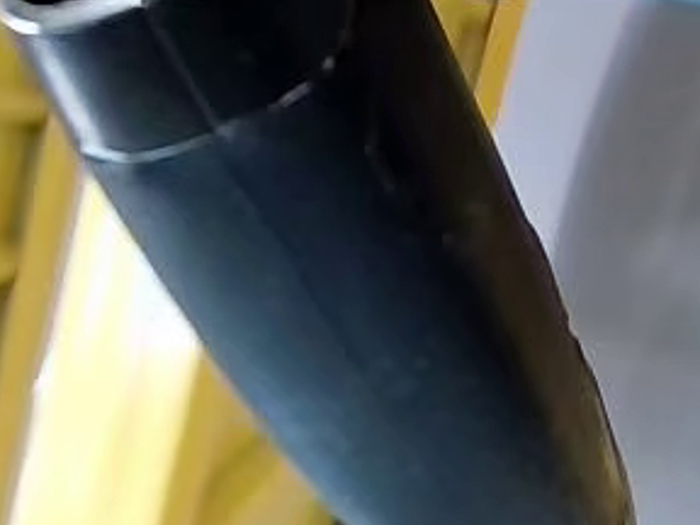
### What's the distance from my viewpoint to the surface at x=467, y=110? Tell me briefly.
About 6 centimeters from the camera.

### how far away is the surface at x=275, y=144 from the camera in this shot
Tell me briefly.
Looks like 5 centimeters.

### What distance is the surface at x=557, y=414 from the camera at? Answer in a sentence.
That's 7 centimeters.

### What's the range from the camera to the surface at x=307, y=460? Tell me briefly.
8 centimeters from the camera.

### Report the point-to-point distance between the surface at x=535, y=360 and the surface at x=275, y=144. Answer in a sentence.
It's about 3 centimeters.

### How far from the surface at x=467, y=110 is the surface at x=616, y=472? Answer in a sentence.
I get 5 centimeters.

### In this picture, how far from the camera is the surface at x=535, y=360? Tell me briefly.
7 centimeters.

